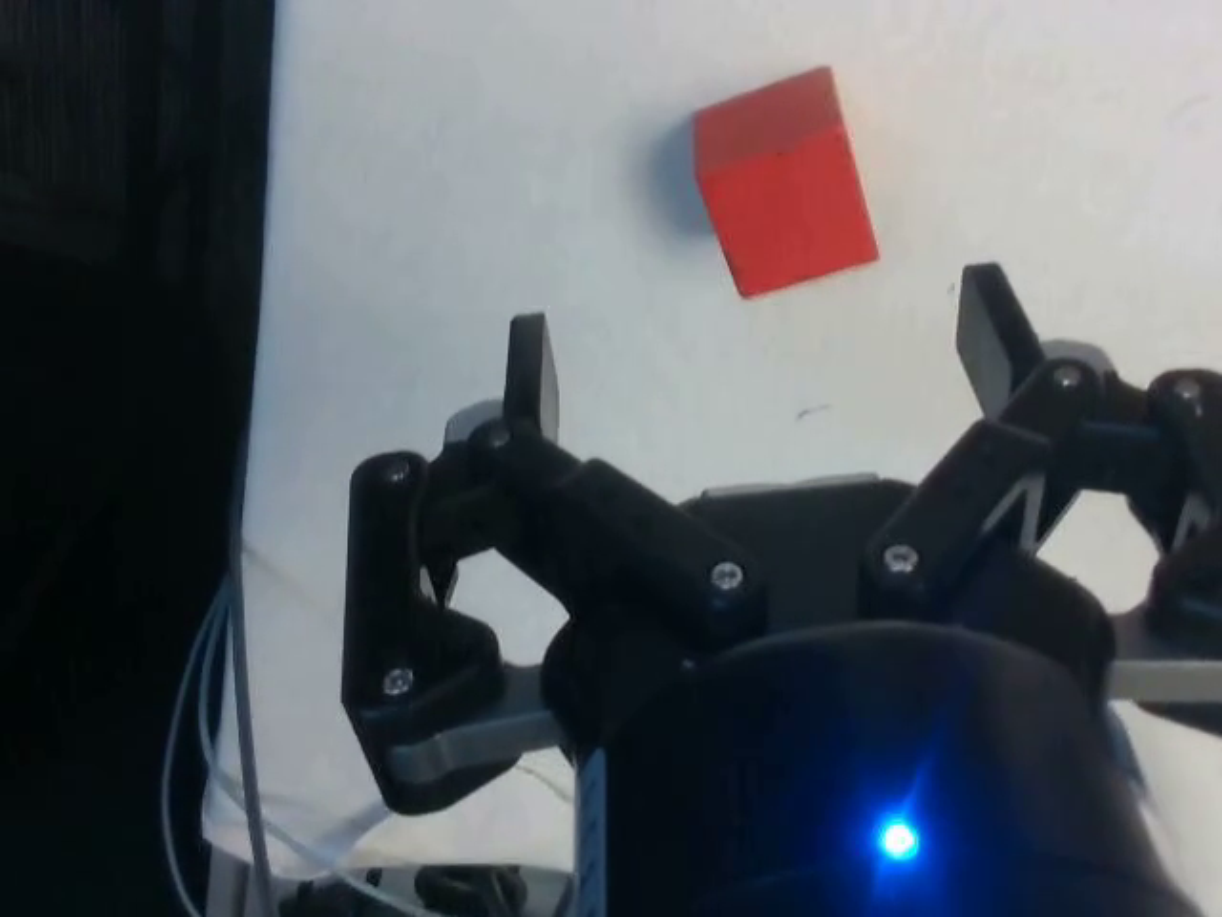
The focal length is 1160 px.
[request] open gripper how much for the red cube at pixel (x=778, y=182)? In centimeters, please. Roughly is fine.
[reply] 5 cm.
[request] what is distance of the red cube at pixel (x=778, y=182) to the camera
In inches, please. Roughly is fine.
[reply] 14 in.
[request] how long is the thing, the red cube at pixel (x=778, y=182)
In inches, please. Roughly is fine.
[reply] 3 in.
